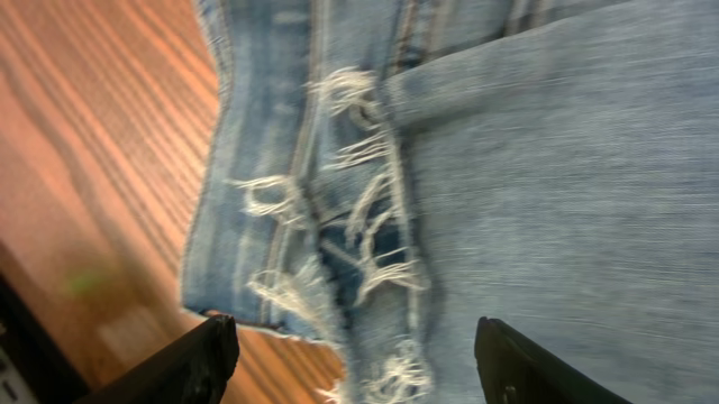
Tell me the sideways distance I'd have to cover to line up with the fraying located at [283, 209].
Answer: Estimate: 37 millimetres to the left.
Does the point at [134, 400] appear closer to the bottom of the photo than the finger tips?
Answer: Yes.
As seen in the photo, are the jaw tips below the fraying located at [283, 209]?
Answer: Yes.
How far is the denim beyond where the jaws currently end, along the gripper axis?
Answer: Still 76 millimetres.
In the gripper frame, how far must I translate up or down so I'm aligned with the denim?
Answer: Approximately 16 millimetres up.
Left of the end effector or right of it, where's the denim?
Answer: It's right for the denim.
